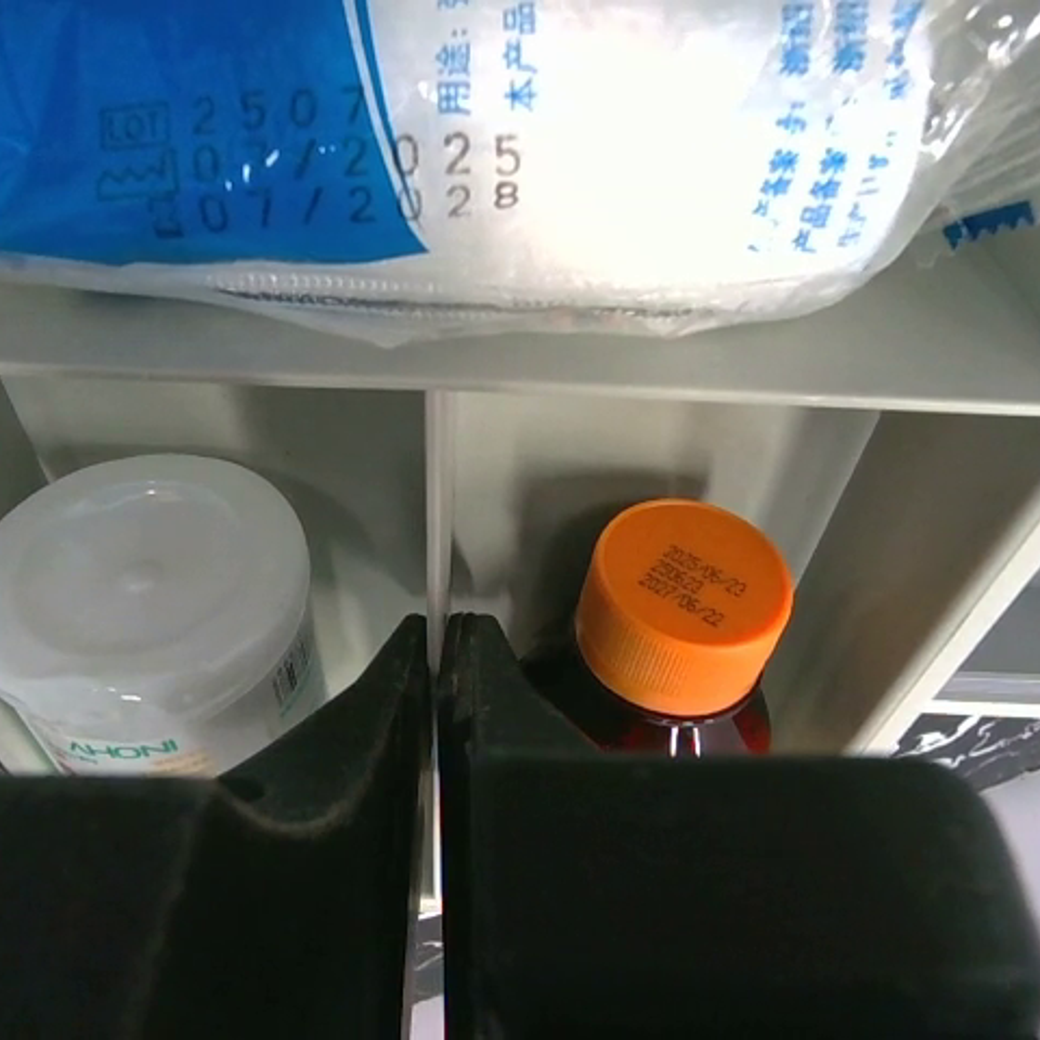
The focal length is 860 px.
| camera-to-white jar at <133, 607> distance | 112 millimetres |
| the orange cap at <683, 612>_width | 27 millimetres |
| the orange cap at <683, 612> camera range | 116 millimetres |
